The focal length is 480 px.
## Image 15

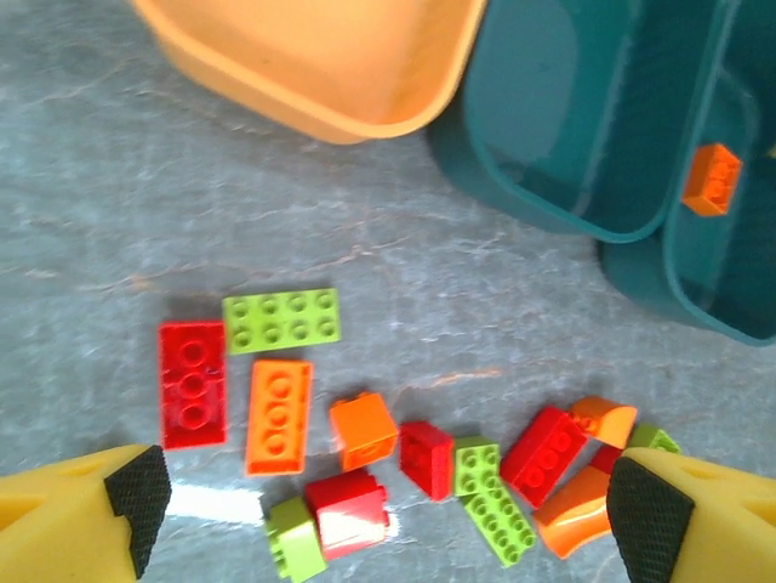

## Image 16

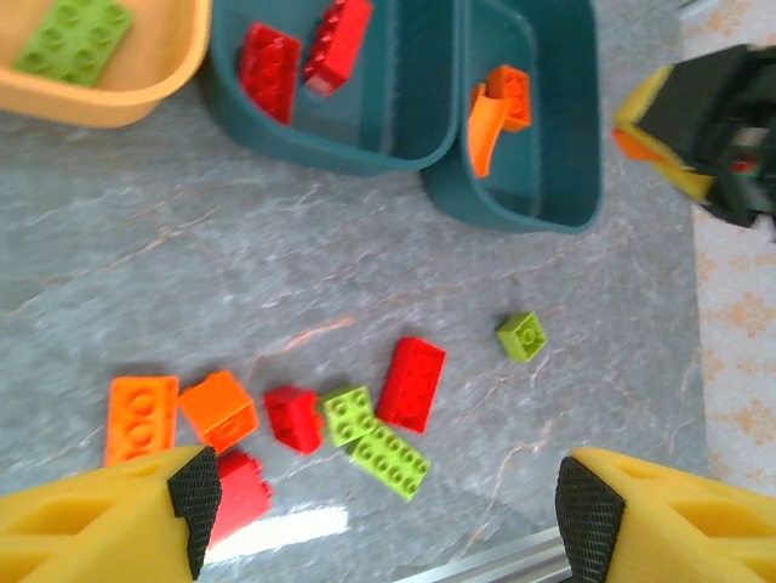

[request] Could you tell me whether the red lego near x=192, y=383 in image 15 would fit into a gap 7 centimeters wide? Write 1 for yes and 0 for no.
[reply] 1
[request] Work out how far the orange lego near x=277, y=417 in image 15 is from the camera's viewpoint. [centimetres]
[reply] 27.1 centimeters.
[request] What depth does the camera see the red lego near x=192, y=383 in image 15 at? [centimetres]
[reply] 24.3 centimeters.
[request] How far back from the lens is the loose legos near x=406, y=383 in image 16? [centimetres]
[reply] 34.3 centimeters.
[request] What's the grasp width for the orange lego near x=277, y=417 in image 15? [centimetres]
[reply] 3.3 centimeters.
